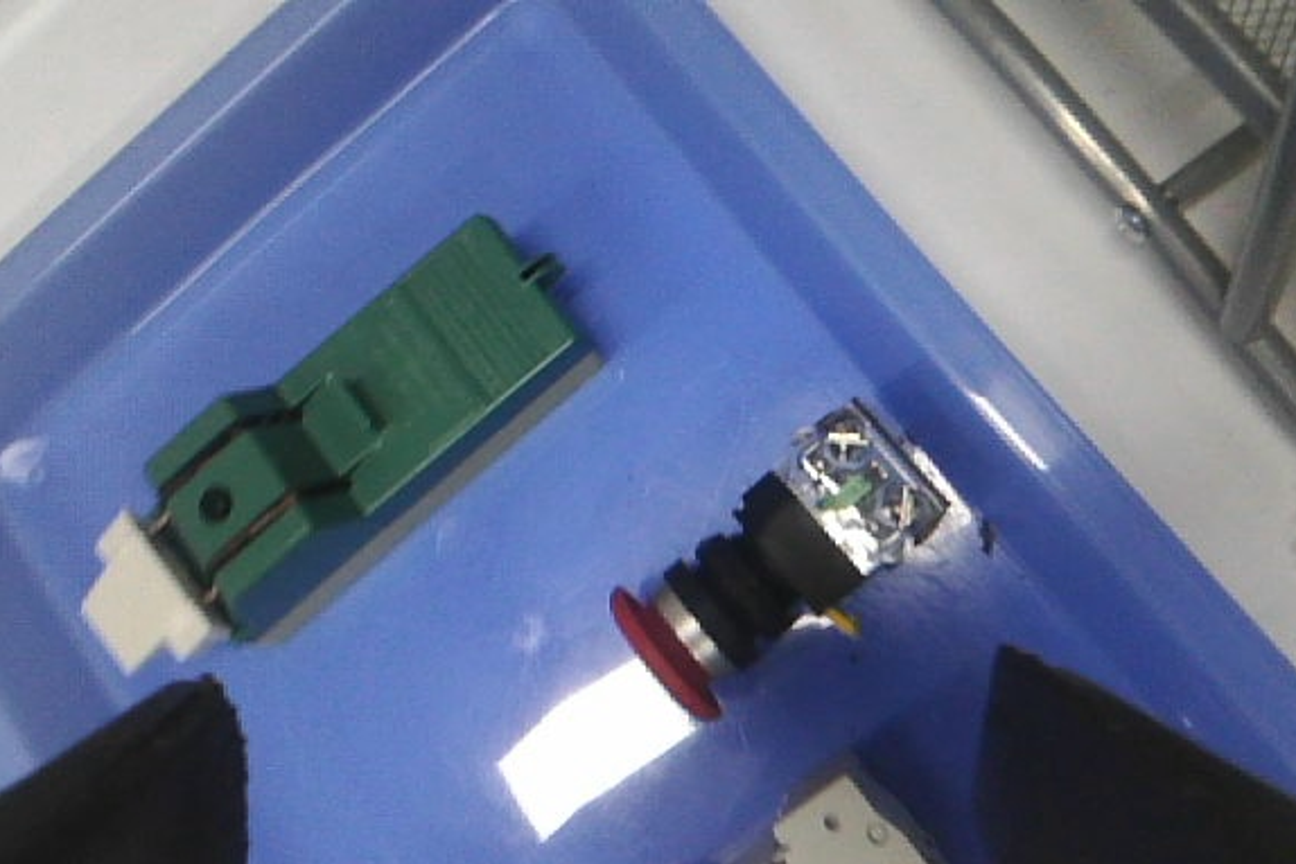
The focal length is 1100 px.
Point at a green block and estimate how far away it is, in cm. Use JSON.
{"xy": [296, 479], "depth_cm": 26.4}
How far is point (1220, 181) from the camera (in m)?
0.258
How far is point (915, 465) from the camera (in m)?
0.251
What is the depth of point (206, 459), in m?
0.266
